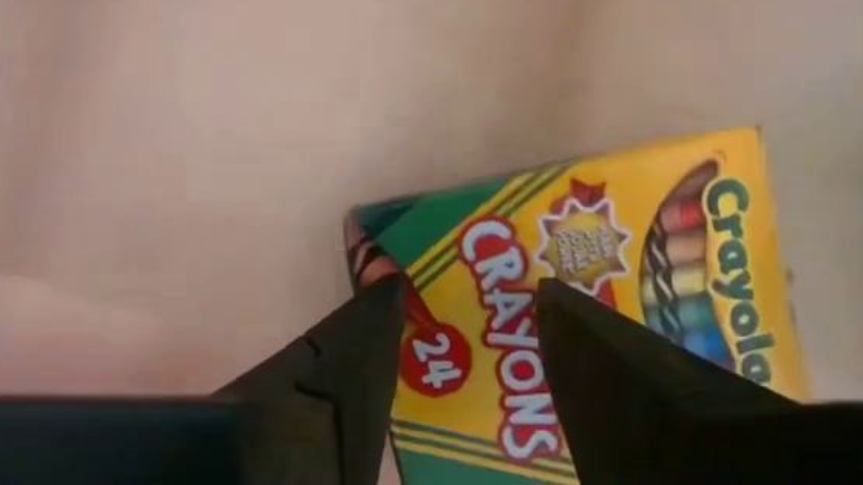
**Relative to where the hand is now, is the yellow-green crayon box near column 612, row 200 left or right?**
Right.

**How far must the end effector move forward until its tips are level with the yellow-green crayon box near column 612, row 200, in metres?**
0.009m.

